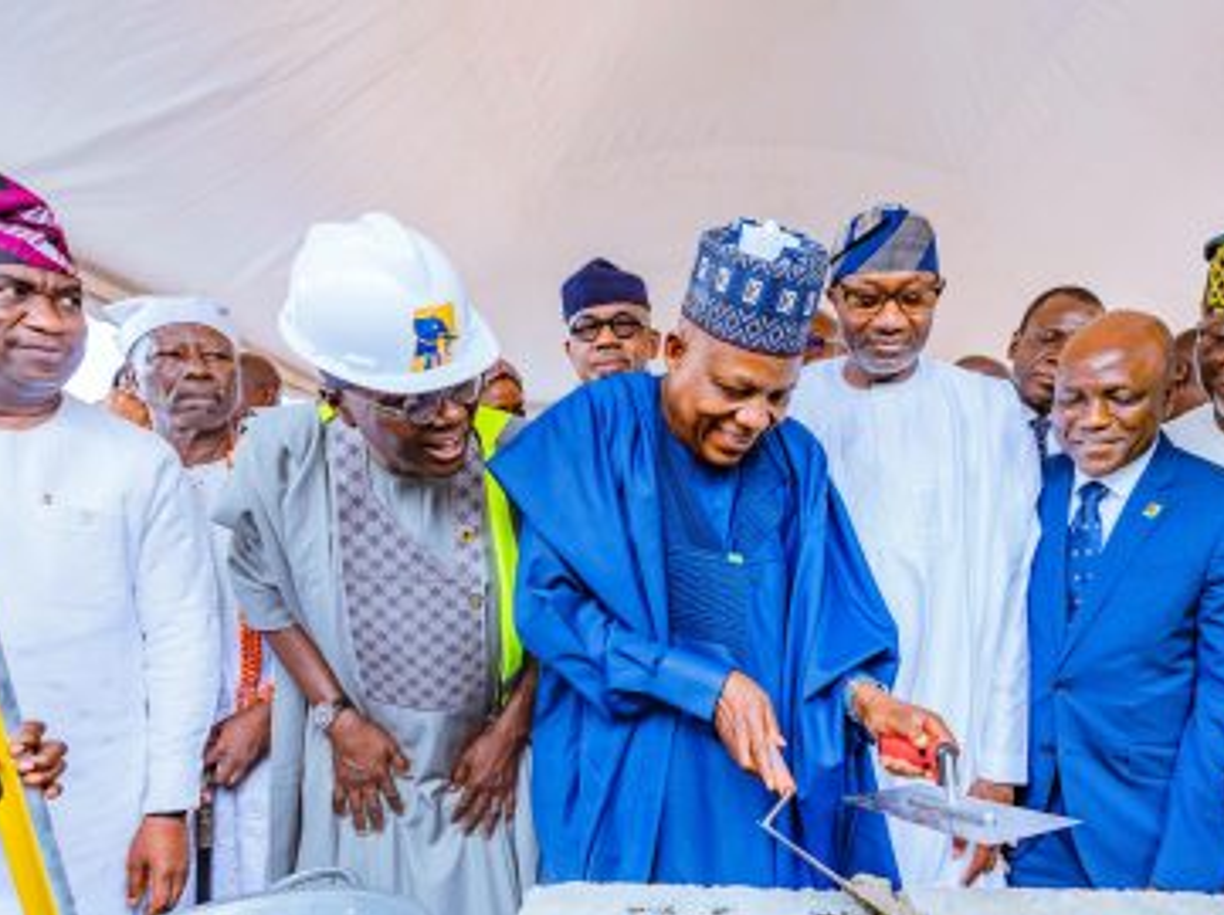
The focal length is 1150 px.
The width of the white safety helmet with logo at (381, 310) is 23.0 cm.
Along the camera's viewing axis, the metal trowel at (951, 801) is 122.9 cm out.
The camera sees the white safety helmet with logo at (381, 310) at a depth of 158.9 cm.
